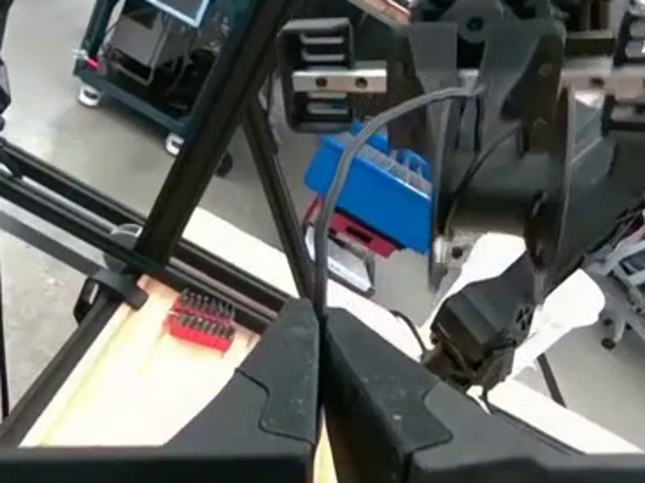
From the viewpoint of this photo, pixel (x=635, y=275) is 334.7 cm away.
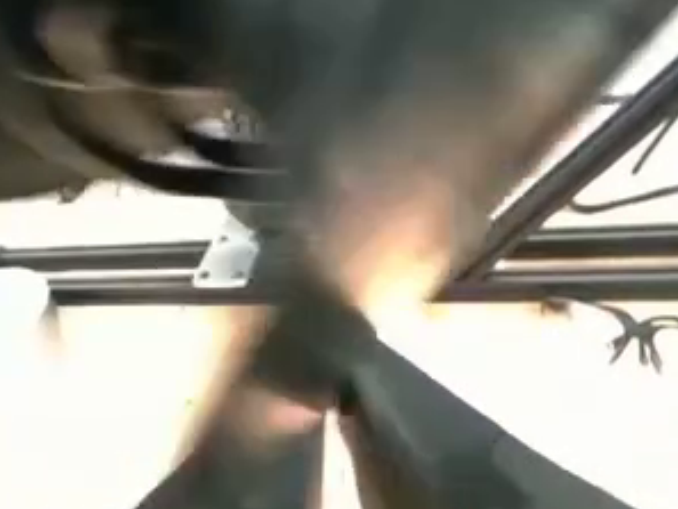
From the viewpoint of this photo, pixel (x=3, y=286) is 62.4 cm away.
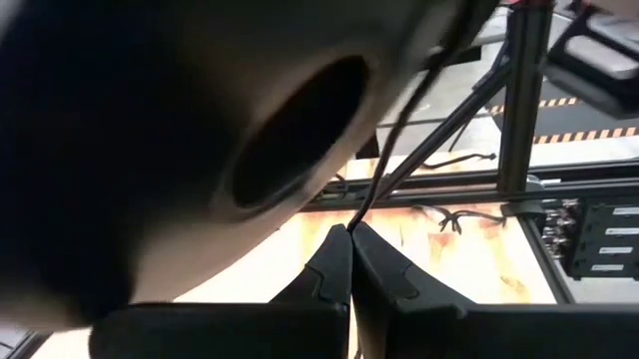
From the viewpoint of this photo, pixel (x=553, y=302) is 39.0 cm away.
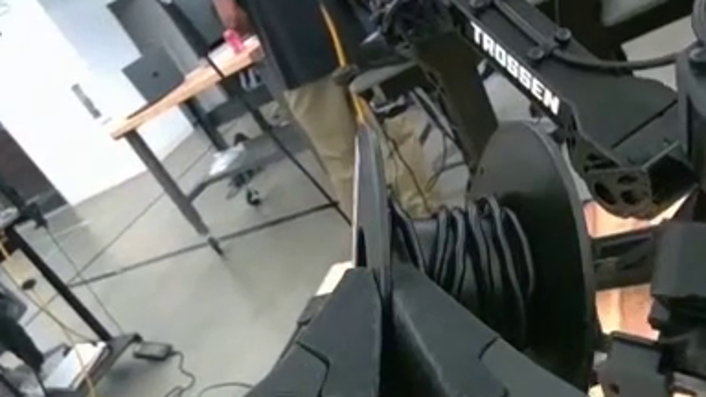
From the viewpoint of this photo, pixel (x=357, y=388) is 6.2 cm away.
